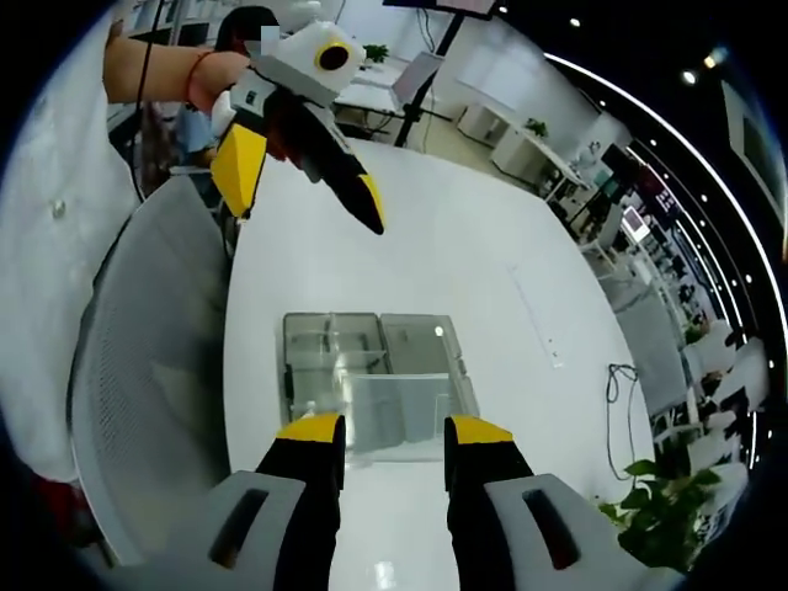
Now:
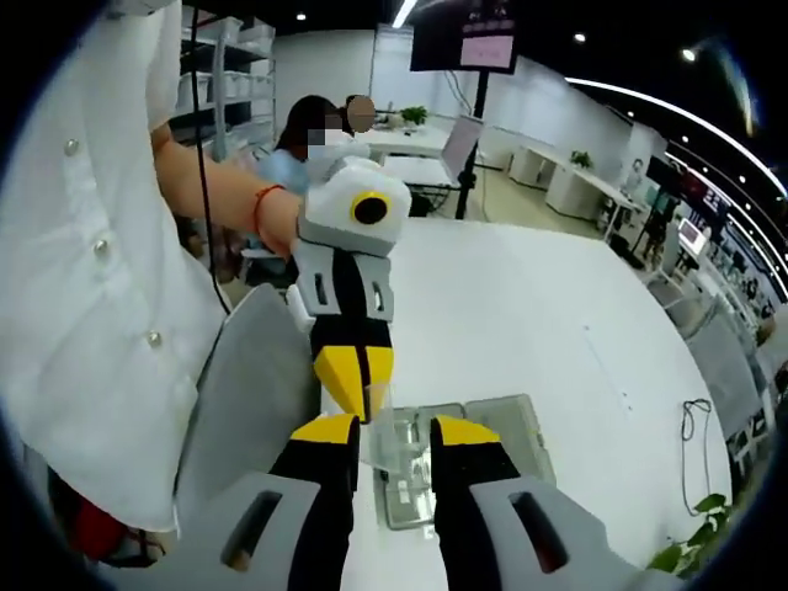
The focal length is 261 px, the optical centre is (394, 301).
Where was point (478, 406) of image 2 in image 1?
[395, 320]
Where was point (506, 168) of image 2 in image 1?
[456, 119]
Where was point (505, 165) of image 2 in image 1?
[456, 116]
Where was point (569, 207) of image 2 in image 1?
[513, 168]
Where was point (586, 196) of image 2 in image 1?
[534, 161]
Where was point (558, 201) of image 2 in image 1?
[503, 159]
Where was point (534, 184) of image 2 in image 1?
[482, 139]
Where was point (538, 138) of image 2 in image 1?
[497, 99]
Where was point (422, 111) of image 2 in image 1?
[384, 50]
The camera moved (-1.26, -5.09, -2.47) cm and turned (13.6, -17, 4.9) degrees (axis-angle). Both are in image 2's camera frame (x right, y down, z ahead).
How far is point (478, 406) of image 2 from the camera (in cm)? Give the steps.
Same point in image 1: (395, 320)
Lens distortion: too large to triangulate
Depth ≈ 33.4 cm
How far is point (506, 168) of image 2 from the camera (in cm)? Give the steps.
Same point in image 1: (456, 119)
Lens distortion: too large to triangulate
Depth ≈ 427.1 cm
